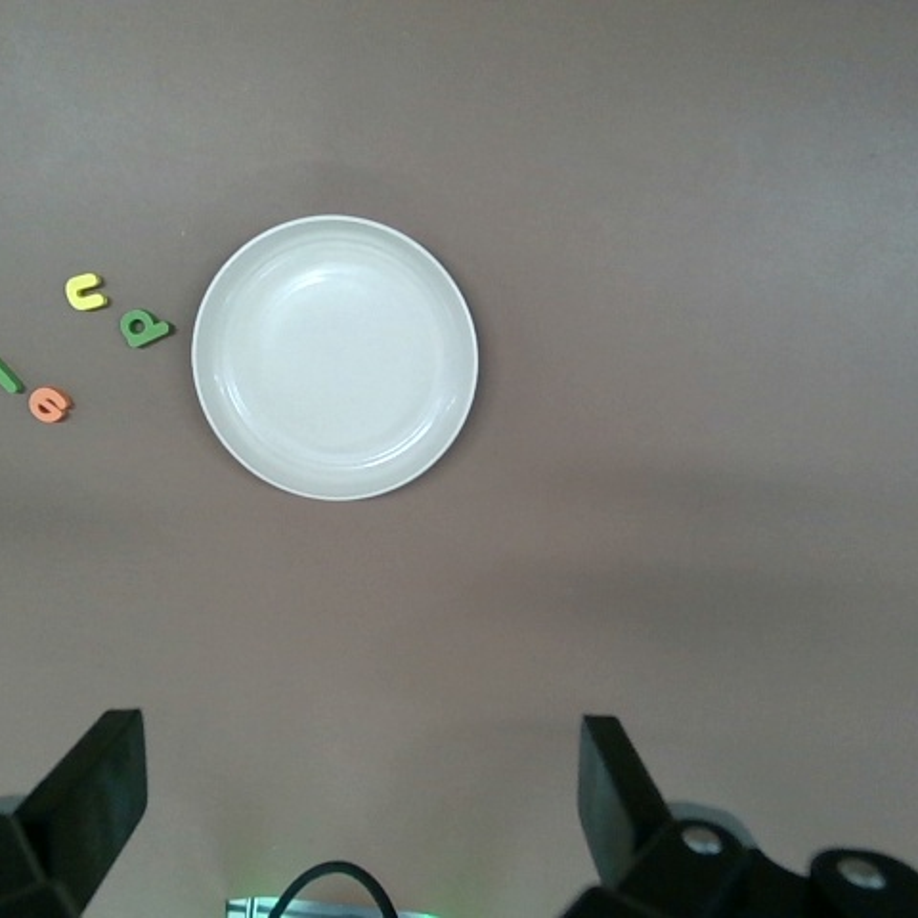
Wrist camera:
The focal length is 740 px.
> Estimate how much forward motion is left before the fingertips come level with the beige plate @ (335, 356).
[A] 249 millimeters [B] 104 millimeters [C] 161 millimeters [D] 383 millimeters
D
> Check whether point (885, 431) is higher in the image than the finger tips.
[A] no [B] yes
B
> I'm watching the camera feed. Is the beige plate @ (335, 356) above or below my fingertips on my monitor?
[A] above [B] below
A
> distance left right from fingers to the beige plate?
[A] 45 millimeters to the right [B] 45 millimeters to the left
B
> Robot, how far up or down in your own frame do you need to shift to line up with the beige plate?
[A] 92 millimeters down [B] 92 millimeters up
B
